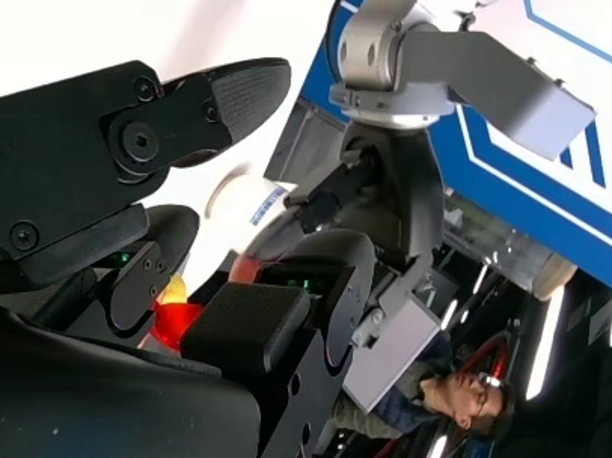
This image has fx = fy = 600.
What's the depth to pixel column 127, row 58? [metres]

About 0.351 m.

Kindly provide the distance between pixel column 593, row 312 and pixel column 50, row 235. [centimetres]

About 576.4 cm.

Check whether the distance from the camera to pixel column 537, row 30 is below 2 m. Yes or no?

Yes.

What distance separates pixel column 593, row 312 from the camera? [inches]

About 206.0 in.

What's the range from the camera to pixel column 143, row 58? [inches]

About 14.4 in.

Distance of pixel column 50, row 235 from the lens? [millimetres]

About 77 mm.

